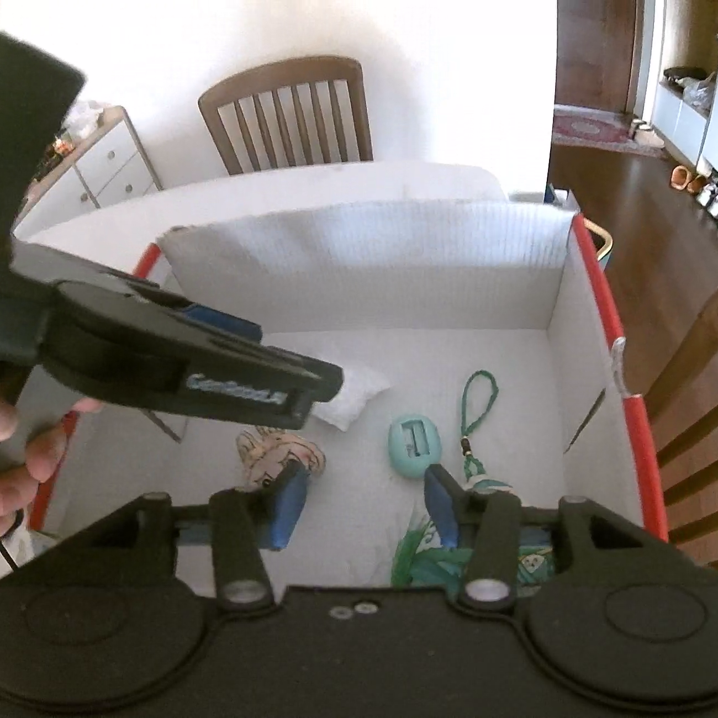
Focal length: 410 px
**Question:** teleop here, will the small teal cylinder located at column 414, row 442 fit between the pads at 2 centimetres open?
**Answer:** No.

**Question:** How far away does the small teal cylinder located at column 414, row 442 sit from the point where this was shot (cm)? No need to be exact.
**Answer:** 23 centimetres.

